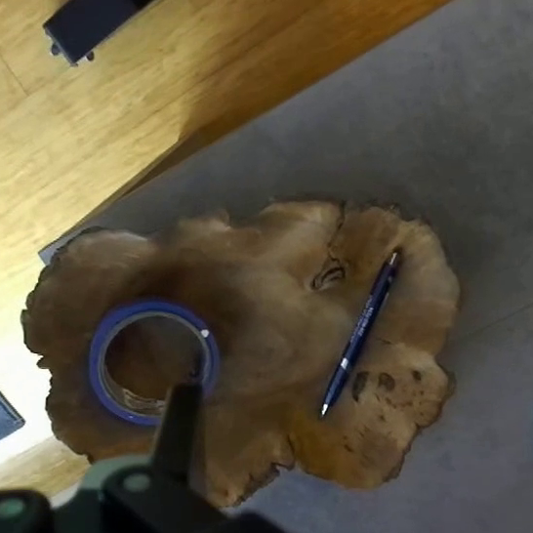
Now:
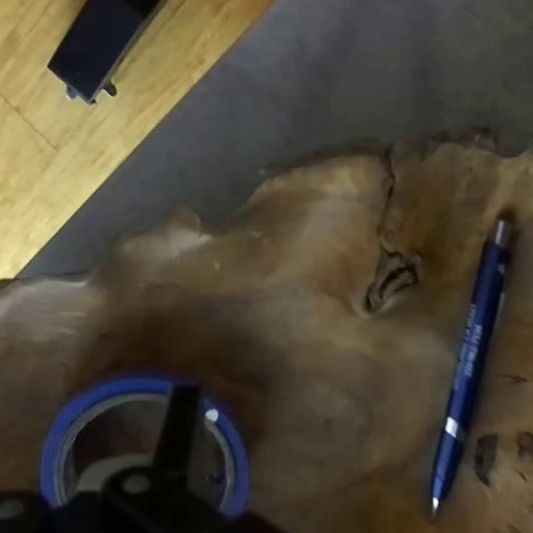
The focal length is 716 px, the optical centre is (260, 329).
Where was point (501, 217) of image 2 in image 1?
[395, 250]
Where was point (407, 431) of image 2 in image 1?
[317, 363]
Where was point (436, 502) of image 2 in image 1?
[325, 408]
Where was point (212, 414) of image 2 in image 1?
[205, 332]
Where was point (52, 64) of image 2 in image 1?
[47, 25]
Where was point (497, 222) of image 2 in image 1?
[392, 253]
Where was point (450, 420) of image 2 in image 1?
[344, 359]
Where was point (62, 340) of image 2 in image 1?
[118, 269]
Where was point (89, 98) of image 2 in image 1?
[74, 61]
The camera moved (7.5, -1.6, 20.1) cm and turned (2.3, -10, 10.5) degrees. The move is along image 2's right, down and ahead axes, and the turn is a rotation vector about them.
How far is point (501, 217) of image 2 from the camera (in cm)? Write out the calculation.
In image 1: (395, 250)
Lens distortion: small
Corrected for the turn = (395, 250) rotated by (-2.3, 10, -10.5) degrees = (513, 240)
Parallax in y = 240 − 217 = 23 px
Pixels from centre = 240 − 329 = -89 px
Depth = (focal length × move down − pixels from centre × move ahead) ÷ parallax = (716 × (-1.6) − (-89) × 20.1) ÷ 23 = (-1145.6 − (-1788.9)) ÷ 23 = 643.3 ÷ 23 = 28.0 cm
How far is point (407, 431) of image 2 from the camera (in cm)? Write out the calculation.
In image 1: (317, 363)
Lens distortion: small
Corrected for the turn = (317, 363) rotated by (-2.3, 10, -10.5) degrees = (454, 370)
Parallax in y = 370 − 431 = -61 px
Pixels from centre = 370 − 329 = 41 px
Depth = (focal length × move down − pixels from centre × move ahead) ÷ parallax = (716 × (-1.6) − 41 × 20.1) ÷ (-61) = (-1145.6 − 824.1) ÷ (-61) = -1969.7 ÷ (-61) = 32.3 cm
